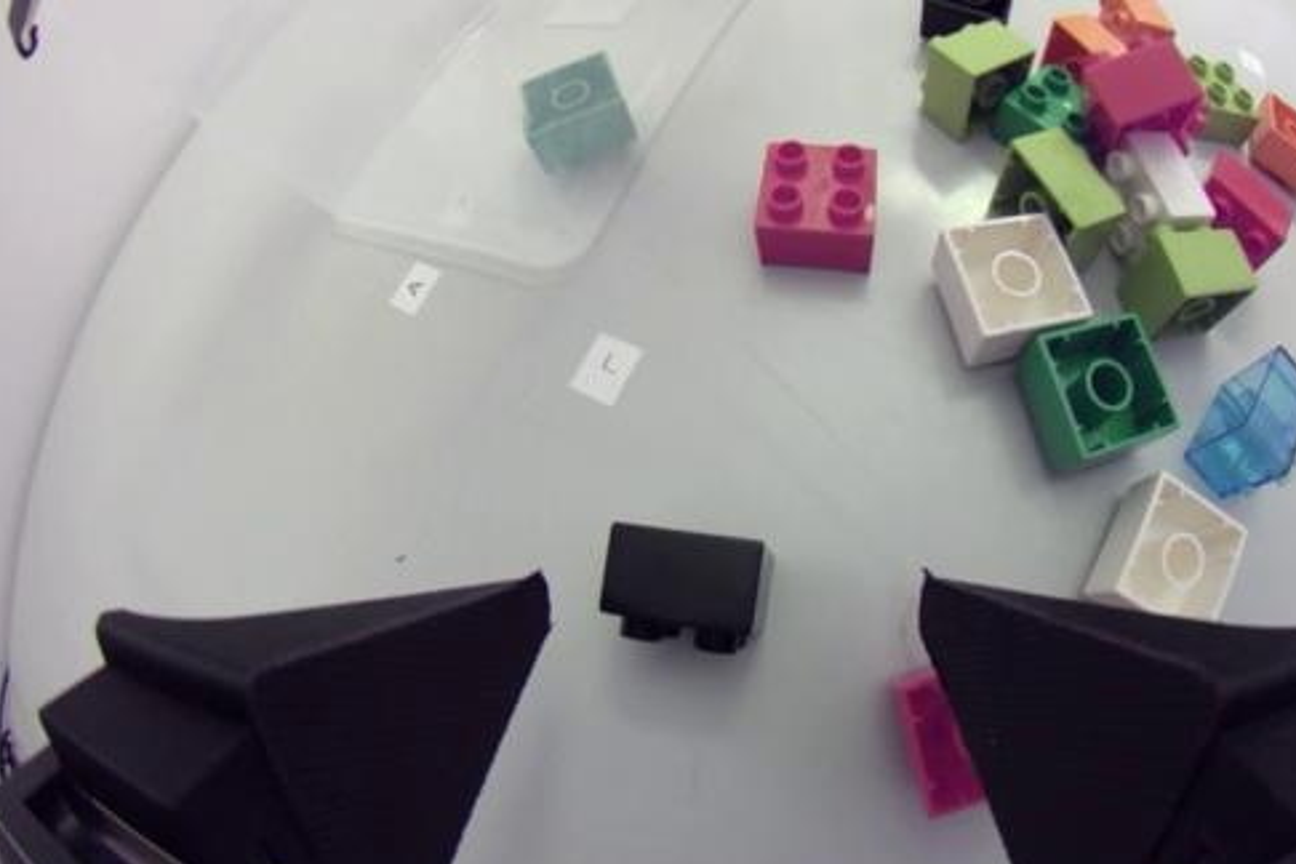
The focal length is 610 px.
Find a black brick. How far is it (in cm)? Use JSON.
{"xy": [686, 585], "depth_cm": 11.6}
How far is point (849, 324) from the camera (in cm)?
16.0
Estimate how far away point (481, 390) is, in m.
0.170
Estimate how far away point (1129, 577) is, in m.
0.112
